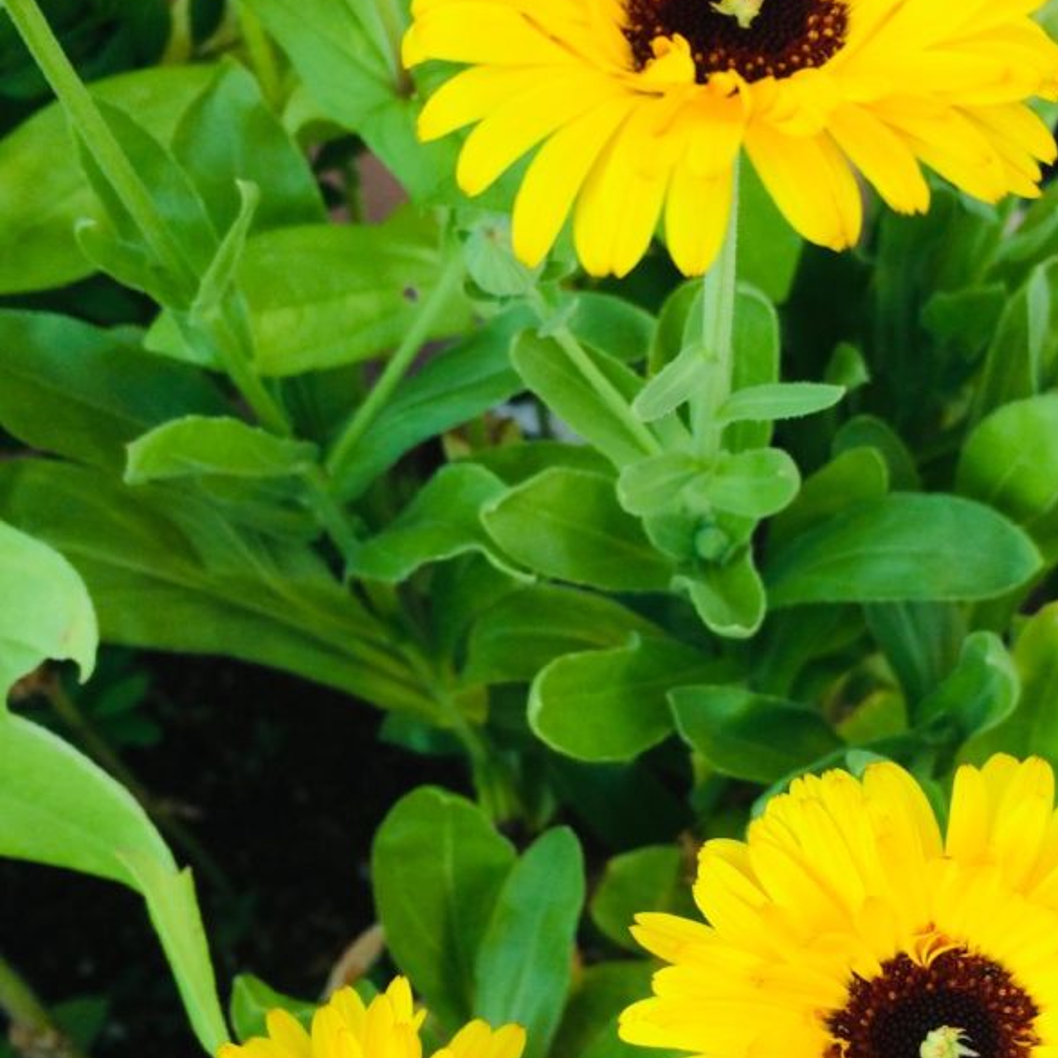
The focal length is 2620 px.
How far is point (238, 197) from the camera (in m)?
0.345
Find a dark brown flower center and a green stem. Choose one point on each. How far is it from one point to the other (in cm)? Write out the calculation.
Dark brown flower center: pixel (734, 4), depth ≈ 26.6 cm
Green stem: pixel (718, 343), depth ≈ 28.3 cm
Offset across the image ≈ 3.3 cm
Depth offset = 28.3 - 26.6 = 1.7 cm
Distance = √(offset across the image² + depth offset²) = √(3.3² + 1.7²) = 3.7 cm
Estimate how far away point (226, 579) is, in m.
0.359
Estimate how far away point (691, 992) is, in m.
0.258
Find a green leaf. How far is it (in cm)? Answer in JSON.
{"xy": [903, 554], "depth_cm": 32.3}
